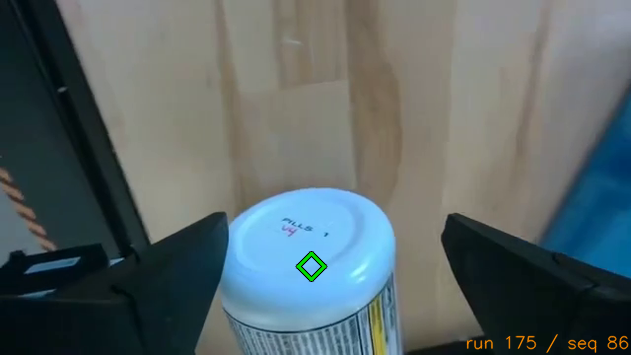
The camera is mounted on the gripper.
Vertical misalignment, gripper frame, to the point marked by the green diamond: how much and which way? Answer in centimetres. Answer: Shift 0.4 centimeters down to line up.
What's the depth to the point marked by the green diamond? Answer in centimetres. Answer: It's roughly 9.8 centimeters from the lens.
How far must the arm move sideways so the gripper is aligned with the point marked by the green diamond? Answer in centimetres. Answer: Estimate: 1.1 centimeters left.
